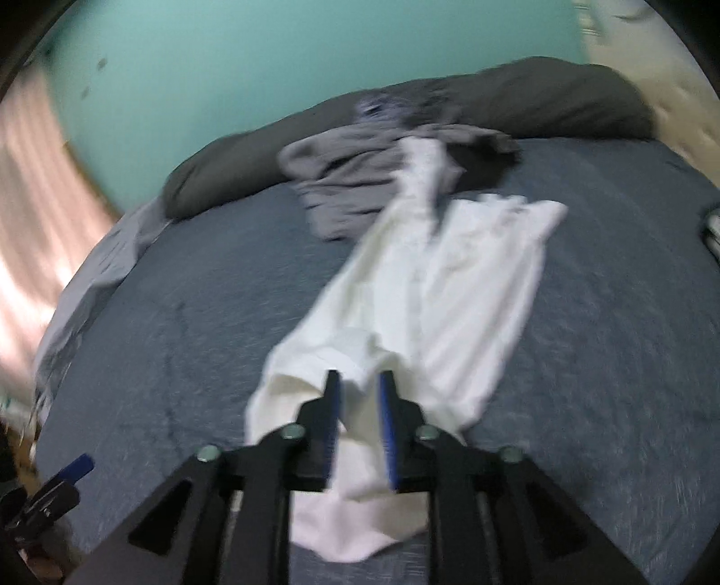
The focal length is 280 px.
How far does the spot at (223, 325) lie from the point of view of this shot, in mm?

394 mm

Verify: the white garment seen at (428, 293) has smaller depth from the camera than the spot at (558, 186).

Yes

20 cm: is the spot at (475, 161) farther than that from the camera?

Yes

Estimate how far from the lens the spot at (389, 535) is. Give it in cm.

14.3 cm

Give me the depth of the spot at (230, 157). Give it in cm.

76.3 cm

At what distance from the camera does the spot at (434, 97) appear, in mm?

523 mm

